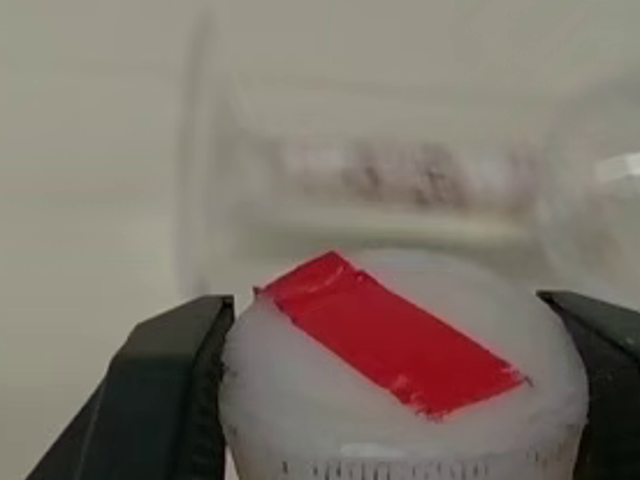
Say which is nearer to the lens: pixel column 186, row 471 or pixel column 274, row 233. pixel column 186, row 471
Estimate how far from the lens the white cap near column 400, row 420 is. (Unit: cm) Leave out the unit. 7.8
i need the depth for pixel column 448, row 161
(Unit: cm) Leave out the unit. 26.4
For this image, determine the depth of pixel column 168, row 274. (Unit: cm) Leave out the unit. 23.9
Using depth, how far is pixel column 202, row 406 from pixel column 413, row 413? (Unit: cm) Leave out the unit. 1.8
